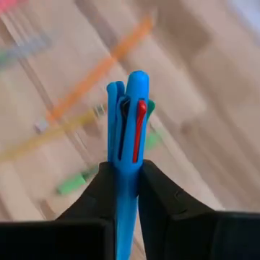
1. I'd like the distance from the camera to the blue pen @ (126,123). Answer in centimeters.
~8.9 cm.
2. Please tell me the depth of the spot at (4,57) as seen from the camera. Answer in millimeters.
~287 mm.
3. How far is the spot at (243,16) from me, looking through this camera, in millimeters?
~228 mm.
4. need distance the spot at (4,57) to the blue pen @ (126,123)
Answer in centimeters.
~27.3 cm.
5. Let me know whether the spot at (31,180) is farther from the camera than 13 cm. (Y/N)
Y.
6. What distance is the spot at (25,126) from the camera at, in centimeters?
~27.9 cm.
